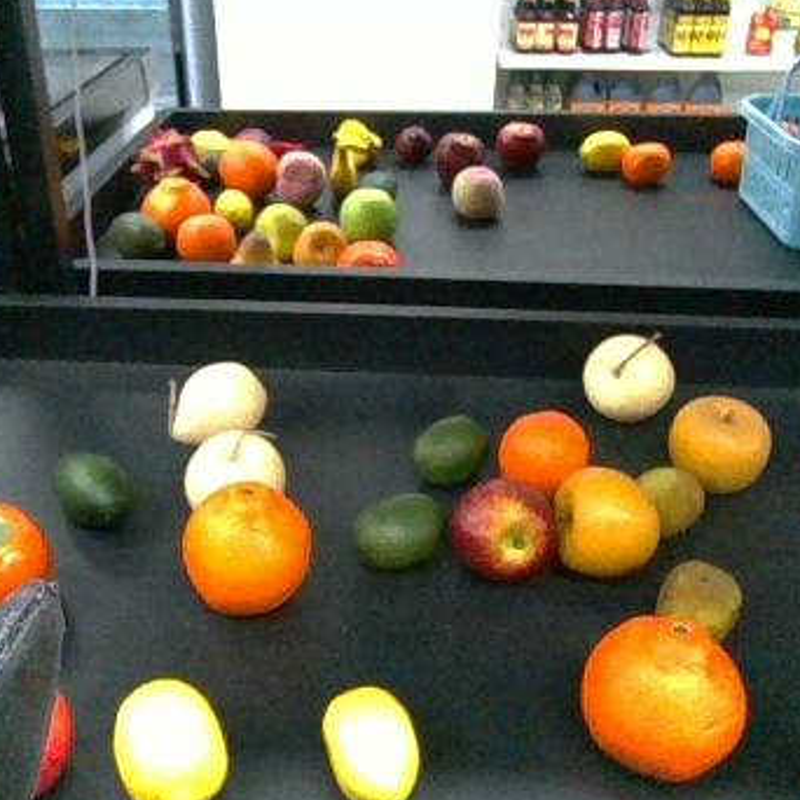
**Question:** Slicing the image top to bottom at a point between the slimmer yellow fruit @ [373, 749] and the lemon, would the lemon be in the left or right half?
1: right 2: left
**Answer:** 2: left

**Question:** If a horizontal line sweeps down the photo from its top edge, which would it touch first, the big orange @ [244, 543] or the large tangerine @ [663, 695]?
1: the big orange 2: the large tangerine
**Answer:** 1: the big orange

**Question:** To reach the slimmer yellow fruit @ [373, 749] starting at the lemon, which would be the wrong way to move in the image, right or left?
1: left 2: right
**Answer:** 1: left

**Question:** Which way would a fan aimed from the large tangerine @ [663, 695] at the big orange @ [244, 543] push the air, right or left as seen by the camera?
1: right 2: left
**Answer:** 2: left

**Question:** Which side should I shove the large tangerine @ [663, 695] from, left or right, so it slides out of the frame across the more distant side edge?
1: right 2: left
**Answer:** 1: right

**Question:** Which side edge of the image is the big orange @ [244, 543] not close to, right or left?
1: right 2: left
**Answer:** 1: right

